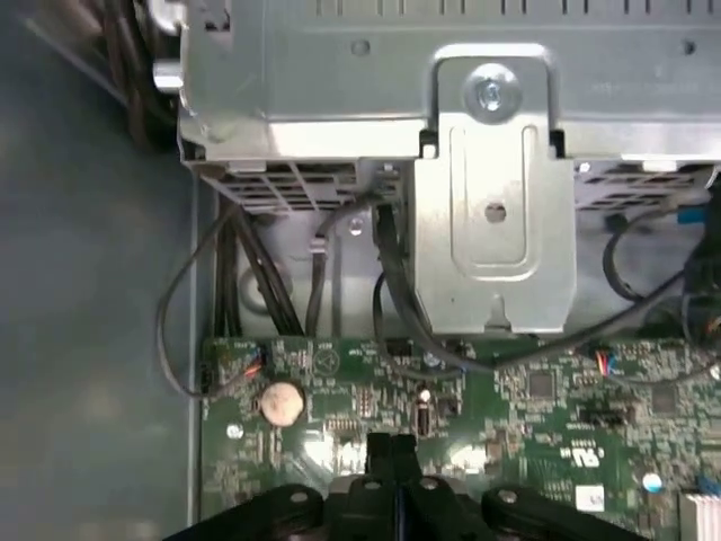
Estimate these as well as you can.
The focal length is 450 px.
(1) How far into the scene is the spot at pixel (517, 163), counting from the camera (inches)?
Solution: 5 inches.
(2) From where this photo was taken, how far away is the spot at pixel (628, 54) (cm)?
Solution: 14 centimetres.
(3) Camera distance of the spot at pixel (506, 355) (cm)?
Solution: 20 centimetres.
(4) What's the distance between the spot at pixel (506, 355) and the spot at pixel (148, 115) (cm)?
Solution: 17 centimetres.
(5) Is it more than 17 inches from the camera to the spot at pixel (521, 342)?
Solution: Nope.
